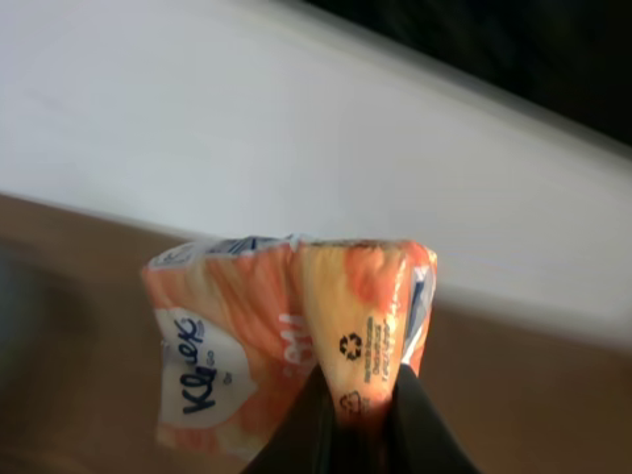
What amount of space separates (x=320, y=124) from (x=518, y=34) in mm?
288

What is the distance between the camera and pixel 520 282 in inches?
32.89

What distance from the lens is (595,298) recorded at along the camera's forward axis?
885 millimetres

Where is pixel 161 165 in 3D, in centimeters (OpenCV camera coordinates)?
(-21.6, -10.1, 62.4)

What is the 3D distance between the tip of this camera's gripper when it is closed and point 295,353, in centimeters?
1.5

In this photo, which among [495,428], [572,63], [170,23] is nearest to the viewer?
[170,23]

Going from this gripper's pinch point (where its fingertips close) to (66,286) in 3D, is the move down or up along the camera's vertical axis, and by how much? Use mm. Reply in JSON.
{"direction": "down", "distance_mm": 30}

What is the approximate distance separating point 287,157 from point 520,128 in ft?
1.13

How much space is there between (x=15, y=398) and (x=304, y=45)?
0.50 meters

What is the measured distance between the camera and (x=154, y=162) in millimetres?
621

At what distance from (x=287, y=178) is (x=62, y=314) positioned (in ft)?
1.11

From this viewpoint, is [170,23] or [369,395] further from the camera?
[170,23]

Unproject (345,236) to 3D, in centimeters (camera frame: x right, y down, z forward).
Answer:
(5.2, -0.1, 72.9)

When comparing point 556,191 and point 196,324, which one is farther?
point 556,191

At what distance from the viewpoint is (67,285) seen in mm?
580

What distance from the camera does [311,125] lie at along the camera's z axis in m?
0.59

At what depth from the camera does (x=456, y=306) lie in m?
0.85

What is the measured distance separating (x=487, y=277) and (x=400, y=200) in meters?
0.28

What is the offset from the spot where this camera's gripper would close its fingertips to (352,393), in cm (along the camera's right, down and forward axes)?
(-0.2, -0.5, -1.7)

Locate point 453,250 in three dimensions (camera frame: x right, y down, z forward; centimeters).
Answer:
(25.3, 2.6, 76.3)

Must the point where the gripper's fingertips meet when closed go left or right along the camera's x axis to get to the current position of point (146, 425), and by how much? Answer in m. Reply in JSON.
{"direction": "left", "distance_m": 0.196}

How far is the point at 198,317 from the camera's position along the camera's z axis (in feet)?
0.36

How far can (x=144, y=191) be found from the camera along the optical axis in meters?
0.65

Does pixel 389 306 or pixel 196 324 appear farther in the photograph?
pixel 196 324

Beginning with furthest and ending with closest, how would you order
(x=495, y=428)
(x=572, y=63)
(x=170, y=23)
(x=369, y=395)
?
(x=495, y=428) → (x=572, y=63) → (x=170, y=23) → (x=369, y=395)

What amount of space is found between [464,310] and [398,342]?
0.83 meters

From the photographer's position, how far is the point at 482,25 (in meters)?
0.53
